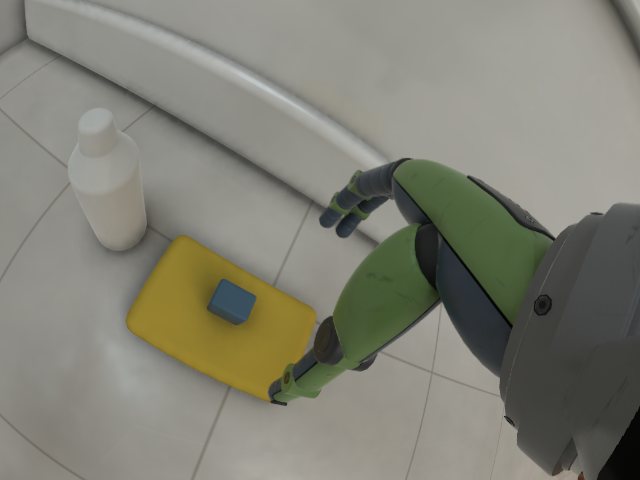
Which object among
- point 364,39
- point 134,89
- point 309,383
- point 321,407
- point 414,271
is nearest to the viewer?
point 414,271

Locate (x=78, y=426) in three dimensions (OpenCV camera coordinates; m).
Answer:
(-0.260, 0.201, 0.160)

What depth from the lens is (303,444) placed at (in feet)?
0.902

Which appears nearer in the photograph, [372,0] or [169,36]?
[372,0]

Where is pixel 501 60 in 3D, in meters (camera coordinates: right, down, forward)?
(0.185, -0.183, 0.192)

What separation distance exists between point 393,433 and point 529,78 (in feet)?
1.637

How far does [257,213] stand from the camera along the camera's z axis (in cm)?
38.1

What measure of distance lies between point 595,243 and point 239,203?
383 millimetres

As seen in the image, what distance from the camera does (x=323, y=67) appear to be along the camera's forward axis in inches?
10.60

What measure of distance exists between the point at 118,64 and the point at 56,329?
0.400 m

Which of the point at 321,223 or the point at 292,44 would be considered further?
the point at 292,44

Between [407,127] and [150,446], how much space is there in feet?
1.550

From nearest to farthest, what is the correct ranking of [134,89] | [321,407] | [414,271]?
[414,271] < [321,407] < [134,89]

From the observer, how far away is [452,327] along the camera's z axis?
48.6 cm

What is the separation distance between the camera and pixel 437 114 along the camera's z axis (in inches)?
10.66

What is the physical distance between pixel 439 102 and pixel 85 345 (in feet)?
1.566

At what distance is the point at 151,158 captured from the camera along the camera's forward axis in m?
0.330

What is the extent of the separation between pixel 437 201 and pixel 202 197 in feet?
1.105

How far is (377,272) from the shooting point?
84 mm

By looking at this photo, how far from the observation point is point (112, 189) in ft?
0.563

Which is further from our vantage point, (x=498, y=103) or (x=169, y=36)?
(x=169, y=36)

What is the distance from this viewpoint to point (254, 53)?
27.3 cm

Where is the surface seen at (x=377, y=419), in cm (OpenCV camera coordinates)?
(8.4, 26.3, 33.4)
